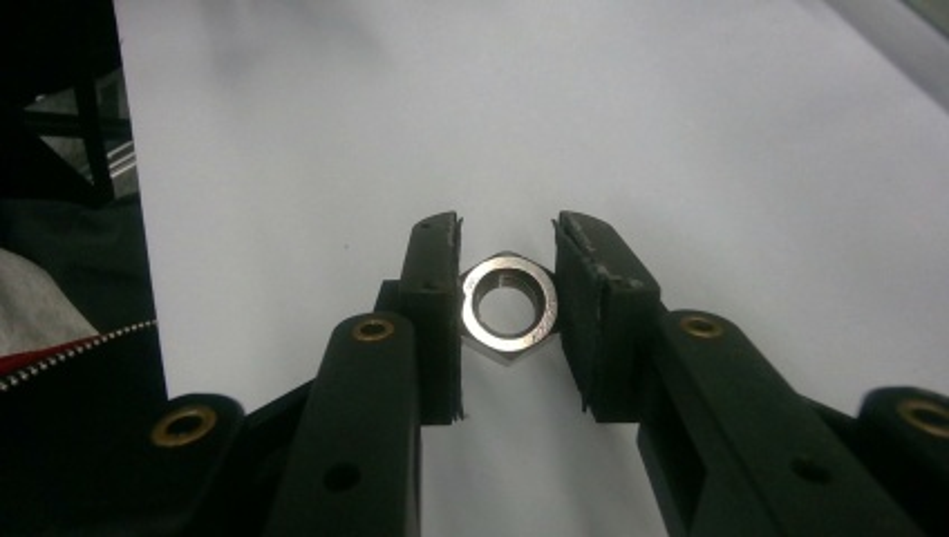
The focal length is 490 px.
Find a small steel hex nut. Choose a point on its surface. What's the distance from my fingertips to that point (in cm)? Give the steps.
Where the fingertips would meet: pixel (512, 296), depth ≈ 11.2 cm
Small steel hex nut: pixel (504, 271), depth ≈ 9.4 cm
Ahead = object depth − fingertip depth = 9.4 − 11.2 = -1.8 cm
Right of the fingertips ≈ -0.3 cm
Down from the fingertips ≈ -0.6 cm
Straight-line distance = √(ahead² + right² + down²) = √((-1.8)² + (-0.3)² + (-0.6)²) = 1.9 cm
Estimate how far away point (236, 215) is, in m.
0.167
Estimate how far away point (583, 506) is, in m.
0.111
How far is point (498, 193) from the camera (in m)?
0.145
